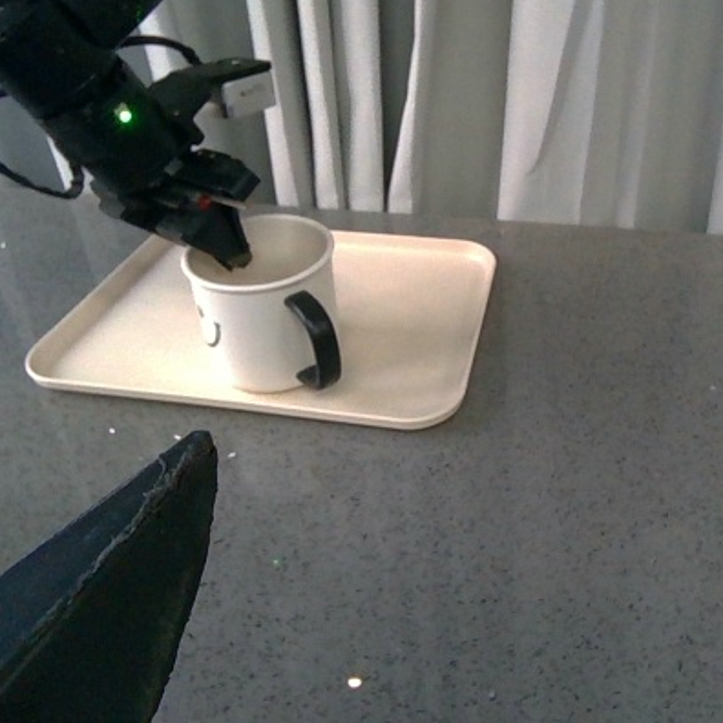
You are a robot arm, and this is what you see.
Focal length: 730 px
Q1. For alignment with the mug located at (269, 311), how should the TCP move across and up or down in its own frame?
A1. left 0.120 m / down 0.154 m

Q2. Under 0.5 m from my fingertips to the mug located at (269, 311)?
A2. yes

